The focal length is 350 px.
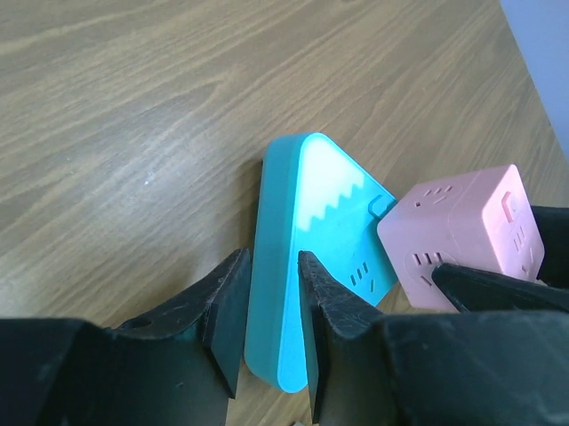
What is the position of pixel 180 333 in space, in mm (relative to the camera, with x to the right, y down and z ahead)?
(-19, 21, 63)

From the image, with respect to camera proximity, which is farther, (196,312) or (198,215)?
(198,215)

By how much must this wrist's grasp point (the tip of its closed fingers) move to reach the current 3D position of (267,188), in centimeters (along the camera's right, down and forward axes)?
(-0.4, -3.1, 2.9)

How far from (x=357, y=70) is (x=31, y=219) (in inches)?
9.46

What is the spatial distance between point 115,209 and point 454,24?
39.0 cm

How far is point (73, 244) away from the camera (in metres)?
0.156

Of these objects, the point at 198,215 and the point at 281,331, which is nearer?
the point at 281,331

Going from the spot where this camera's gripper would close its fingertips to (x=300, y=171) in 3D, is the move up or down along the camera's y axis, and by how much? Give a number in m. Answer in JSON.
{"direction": "up", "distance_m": 0.039}

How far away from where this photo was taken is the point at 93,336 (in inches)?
1.40

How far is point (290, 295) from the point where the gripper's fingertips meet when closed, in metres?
0.031

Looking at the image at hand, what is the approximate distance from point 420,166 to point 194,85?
0.204 m

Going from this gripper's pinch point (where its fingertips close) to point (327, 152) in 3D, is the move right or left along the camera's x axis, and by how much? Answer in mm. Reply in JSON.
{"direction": "right", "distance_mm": 27}

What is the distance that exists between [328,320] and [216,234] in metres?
0.131

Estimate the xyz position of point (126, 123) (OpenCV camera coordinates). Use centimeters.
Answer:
(-8.1, -4.8, 17.4)

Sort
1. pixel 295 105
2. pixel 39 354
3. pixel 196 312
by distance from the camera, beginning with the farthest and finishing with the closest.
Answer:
pixel 295 105, pixel 196 312, pixel 39 354

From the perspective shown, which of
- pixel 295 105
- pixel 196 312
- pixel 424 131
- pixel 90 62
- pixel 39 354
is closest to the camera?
pixel 39 354

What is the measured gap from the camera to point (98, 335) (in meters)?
0.036

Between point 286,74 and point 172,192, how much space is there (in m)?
0.115

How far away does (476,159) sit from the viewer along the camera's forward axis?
14.30 inches

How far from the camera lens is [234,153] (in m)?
0.207

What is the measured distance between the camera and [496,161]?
388mm

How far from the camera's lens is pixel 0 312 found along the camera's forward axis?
14.0cm

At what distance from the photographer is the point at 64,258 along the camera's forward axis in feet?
0.504

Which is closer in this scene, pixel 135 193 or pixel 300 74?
pixel 135 193

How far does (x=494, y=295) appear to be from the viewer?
0.519 ft

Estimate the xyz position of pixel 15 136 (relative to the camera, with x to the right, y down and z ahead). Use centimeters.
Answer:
(-11.7, -3.5, 14.9)

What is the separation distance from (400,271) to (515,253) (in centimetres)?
5.9
